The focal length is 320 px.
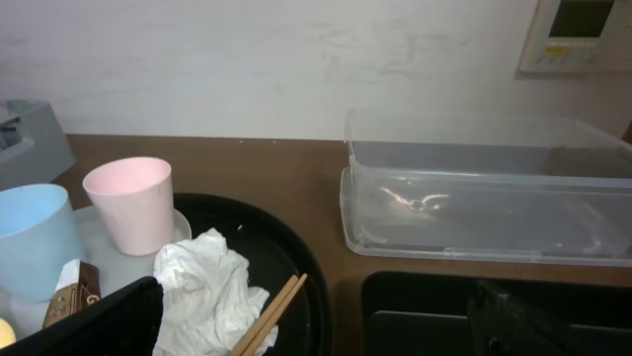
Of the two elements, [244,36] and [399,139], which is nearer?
[399,139]

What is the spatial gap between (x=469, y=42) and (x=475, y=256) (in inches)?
14.84

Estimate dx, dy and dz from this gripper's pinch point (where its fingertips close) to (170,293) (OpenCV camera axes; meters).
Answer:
(-0.111, 0.056, 0.154)

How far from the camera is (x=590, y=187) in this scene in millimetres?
288

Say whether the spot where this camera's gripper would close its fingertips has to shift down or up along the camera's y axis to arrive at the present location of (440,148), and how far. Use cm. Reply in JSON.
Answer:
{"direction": "up", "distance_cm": 7.6}

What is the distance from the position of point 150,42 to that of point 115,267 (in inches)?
16.08

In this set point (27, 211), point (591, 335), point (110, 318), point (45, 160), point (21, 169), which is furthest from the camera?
point (45, 160)

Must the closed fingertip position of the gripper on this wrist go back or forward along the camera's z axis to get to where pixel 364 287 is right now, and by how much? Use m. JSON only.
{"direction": "forward", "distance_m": 0.171}

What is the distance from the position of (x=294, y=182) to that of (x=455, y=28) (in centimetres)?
36.7

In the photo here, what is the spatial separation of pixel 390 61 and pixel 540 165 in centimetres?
28.6

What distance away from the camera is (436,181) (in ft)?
0.969

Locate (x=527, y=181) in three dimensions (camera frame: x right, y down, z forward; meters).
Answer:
(0.196, 0.004, 0.290)

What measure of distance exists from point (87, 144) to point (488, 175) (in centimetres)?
66.4

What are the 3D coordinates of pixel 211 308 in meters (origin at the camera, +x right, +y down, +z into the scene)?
(-0.081, 0.105, 0.256)

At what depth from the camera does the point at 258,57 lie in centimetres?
56.0

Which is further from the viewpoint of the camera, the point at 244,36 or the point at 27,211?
the point at 244,36

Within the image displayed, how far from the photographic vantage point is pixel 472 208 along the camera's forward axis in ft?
1.042

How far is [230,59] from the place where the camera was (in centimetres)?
56.3

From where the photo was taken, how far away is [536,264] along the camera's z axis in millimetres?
337

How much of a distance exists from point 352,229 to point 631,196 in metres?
0.264

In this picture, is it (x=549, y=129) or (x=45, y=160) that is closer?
(x=549, y=129)

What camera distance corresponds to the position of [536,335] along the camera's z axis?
0.217ft

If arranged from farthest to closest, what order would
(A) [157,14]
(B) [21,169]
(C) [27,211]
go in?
(A) [157,14]
(B) [21,169]
(C) [27,211]

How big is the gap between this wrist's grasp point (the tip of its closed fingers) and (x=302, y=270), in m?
0.226

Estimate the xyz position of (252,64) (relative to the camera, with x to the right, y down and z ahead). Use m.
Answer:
(-0.108, -0.198, 0.566)

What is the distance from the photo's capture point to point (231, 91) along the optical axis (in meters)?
0.590

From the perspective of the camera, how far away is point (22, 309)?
0.276 m
